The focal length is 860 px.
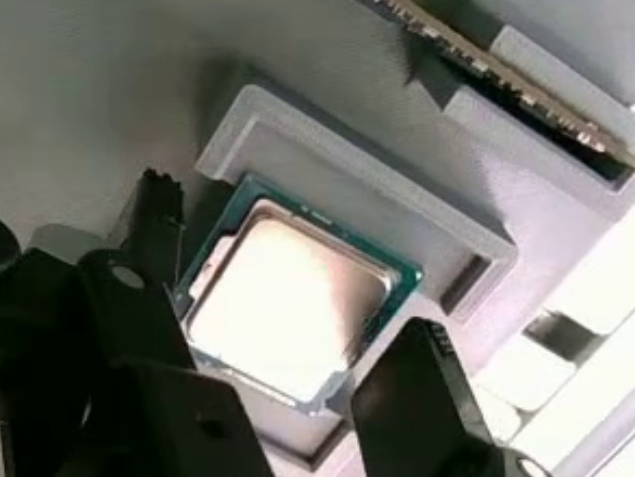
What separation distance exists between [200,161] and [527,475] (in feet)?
0.24

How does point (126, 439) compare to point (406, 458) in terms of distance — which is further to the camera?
point (406, 458)

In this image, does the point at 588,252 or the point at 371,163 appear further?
the point at 588,252

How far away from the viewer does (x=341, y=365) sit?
0.16m

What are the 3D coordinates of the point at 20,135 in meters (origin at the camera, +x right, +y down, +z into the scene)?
(-0.054, -0.019, 0.155)

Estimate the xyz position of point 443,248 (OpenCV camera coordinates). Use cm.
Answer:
(2.2, 0.2, 16.0)

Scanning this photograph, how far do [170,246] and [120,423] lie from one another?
0.04 meters

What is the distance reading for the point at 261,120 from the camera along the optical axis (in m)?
0.14

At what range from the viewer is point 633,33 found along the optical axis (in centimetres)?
15.7

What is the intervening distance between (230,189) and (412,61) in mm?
39

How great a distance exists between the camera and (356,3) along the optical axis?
5.93 inches

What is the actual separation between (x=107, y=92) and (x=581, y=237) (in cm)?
9.3

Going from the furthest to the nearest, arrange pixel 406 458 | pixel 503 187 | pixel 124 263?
pixel 503 187, pixel 406 458, pixel 124 263

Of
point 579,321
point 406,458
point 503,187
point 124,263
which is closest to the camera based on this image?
point 124,263

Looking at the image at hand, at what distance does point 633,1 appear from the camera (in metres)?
0.15

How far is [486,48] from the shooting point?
0.13 m

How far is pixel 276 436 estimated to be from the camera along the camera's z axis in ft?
0.57

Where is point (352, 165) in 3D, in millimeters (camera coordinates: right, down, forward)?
(6, -12, 150)

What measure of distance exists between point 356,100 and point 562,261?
0.05 m

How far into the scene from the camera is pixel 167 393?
0.294ft

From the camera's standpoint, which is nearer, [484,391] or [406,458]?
[406,458]

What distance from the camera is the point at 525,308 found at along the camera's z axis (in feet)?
0.58

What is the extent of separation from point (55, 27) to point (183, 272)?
0.05 meters
